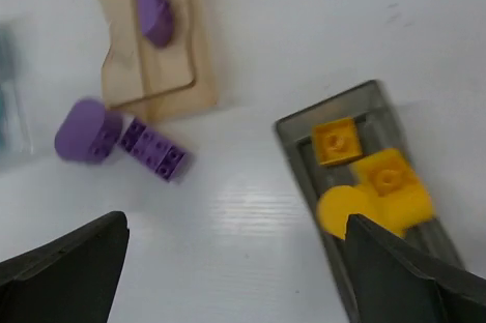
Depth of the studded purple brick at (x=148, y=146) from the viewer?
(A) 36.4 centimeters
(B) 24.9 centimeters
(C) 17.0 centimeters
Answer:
A
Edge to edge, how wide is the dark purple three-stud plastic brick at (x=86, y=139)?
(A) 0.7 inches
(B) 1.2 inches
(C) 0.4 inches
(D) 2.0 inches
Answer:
D
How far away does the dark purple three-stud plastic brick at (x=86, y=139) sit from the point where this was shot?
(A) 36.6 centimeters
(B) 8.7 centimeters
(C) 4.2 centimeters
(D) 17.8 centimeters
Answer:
A
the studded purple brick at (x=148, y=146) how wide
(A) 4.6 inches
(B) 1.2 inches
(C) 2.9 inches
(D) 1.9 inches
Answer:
B
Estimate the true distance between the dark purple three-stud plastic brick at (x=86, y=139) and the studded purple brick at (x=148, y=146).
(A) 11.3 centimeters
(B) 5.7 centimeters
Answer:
B
